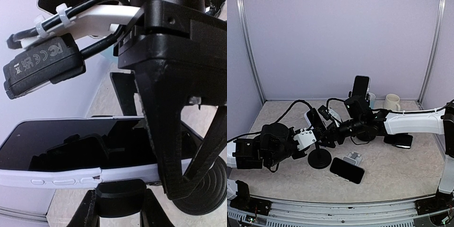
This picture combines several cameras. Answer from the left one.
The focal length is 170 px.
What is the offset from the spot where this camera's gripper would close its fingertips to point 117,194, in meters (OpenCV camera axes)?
(-0.001, -0.014, -0.024)

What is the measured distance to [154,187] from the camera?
0.304m

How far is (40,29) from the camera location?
70mm

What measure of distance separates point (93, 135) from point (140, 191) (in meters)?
0.056

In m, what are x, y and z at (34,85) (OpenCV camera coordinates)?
(-0.044, -0.015, 0.085)

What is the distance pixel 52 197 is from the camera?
65.3 centimetres

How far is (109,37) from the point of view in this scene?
9.2 centimetres

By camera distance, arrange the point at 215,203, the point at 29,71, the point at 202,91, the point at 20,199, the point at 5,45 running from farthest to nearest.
1. the point at 20,199
2. the point at 5,45
3. the point at 215,203
4. the point at 29,71
5. the point at 202,91

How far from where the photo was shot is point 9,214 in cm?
51.6

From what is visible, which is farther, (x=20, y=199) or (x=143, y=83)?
(x=20, y=199)

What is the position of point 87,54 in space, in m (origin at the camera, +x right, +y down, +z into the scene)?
(-0.015, -0.034, 0.092)

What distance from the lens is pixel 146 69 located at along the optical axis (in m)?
0.060

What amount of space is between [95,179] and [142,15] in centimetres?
8.0

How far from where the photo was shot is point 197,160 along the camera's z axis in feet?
0.259

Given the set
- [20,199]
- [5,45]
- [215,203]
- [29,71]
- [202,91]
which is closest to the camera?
[202,91]

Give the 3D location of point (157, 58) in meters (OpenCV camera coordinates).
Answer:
(0.015, -0.019, 0.054)

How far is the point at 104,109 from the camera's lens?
0.562 metres

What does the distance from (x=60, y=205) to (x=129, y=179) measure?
595 millimetres

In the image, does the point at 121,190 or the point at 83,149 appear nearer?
the point at 121,190

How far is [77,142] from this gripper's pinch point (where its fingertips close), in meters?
0.043

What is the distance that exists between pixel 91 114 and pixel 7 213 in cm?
56.4

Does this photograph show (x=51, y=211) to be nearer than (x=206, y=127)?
No

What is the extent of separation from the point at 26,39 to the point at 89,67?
1.951 ft

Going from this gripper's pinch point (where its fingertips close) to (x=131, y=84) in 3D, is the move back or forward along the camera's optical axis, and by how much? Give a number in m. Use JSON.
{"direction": "forward", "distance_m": 0.057}

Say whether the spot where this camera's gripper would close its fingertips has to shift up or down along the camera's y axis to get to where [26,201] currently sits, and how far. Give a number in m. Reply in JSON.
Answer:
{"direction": "down", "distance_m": 0.329}

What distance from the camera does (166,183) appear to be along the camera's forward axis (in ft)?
0.255
